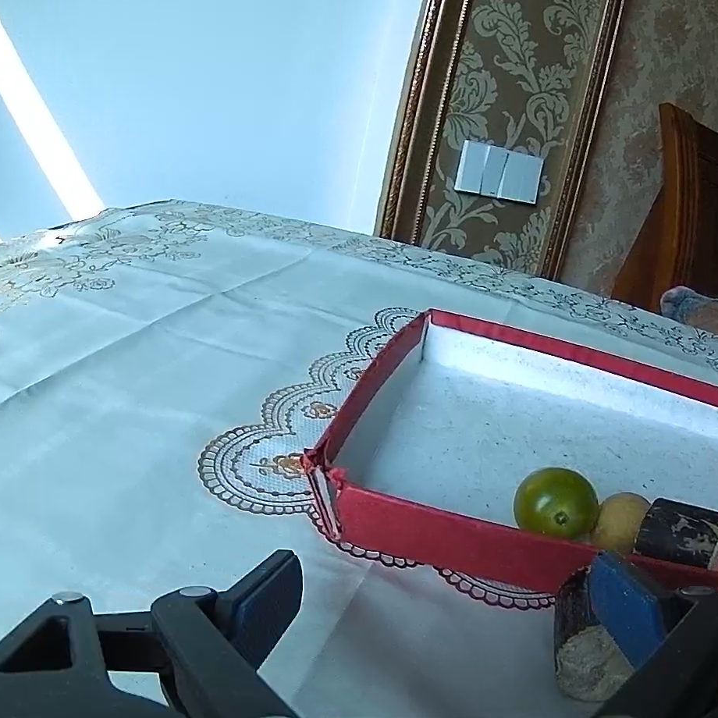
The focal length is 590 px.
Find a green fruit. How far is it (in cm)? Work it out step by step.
Pixel: (555, 500)
Edge pixels: (515, 493), (597, 509)
Apparent span = sqrt((597 - 515)**2 + (509 - 493)**2) = 84 px
True span ~ 3.4 cm
Distance from the camera = focal length * true span / apparent span = 590 * 3.4 / 84 = 23.9 cm
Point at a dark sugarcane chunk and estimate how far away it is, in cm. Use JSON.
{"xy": [677, 532], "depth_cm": 21.1}
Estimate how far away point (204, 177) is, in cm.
79.0
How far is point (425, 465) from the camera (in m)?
0.27
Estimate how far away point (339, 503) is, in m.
0.20
